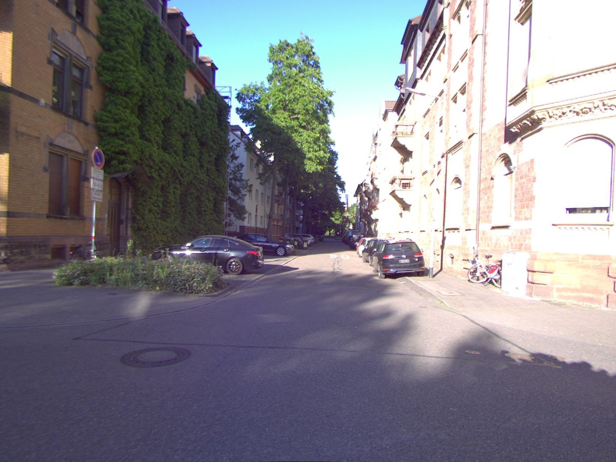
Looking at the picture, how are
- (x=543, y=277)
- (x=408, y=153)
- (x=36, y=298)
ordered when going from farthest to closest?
1. (x=408, y=153)
2. (x=543, y=277)
3. (x=36, y=298)

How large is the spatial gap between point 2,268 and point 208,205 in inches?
703

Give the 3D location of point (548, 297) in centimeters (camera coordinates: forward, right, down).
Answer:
(939, 588, 157)

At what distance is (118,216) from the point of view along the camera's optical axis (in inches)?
675

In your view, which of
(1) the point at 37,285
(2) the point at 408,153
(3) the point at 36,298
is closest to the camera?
(3) the point at 36,298

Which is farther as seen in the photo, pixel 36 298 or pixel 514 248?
pixel 514 248

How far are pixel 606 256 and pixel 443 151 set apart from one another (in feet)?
32.5

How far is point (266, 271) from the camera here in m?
14.6

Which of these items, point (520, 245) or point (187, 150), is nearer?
point (520, 245)

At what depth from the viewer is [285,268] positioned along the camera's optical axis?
51.3 feet

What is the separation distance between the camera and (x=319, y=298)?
8.69 m

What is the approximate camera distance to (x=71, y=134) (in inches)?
537

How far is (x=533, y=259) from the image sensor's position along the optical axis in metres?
9.89

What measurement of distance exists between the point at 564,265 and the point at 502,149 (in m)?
4.08

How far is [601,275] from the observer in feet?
29.2

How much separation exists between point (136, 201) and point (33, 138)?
239 inches

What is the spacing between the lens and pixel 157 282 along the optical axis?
31.7 ft

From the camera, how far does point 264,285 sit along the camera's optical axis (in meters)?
10.6

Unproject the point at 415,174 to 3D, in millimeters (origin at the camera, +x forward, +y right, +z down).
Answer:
(24990, 7050, -3513)

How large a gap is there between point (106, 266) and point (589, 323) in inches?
430

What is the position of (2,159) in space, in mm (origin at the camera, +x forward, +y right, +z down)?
(10773, -8850, -1992)

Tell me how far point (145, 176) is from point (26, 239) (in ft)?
21.6

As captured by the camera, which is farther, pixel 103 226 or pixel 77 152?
pixel 103 226
